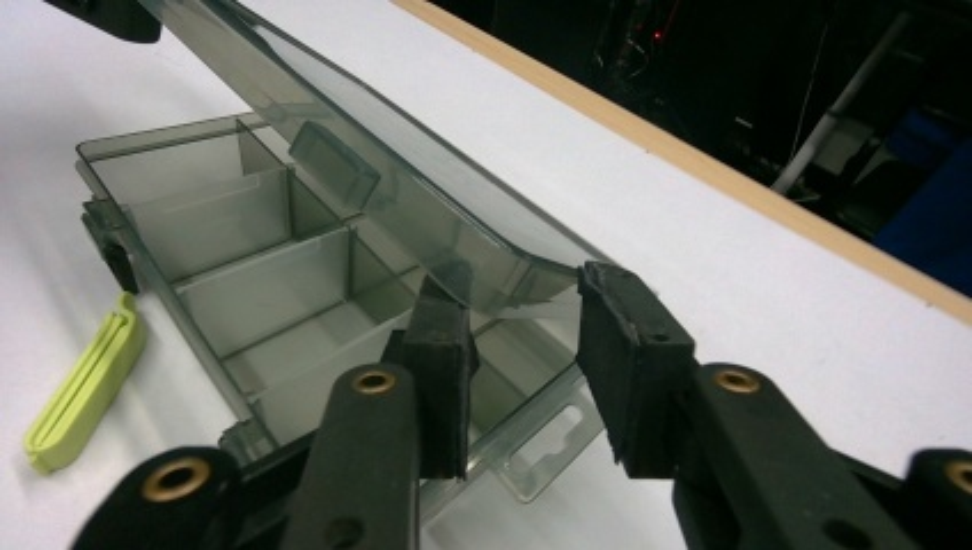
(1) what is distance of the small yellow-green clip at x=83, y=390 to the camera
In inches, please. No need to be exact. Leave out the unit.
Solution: 6
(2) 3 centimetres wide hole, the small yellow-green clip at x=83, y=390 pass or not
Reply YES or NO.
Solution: YES
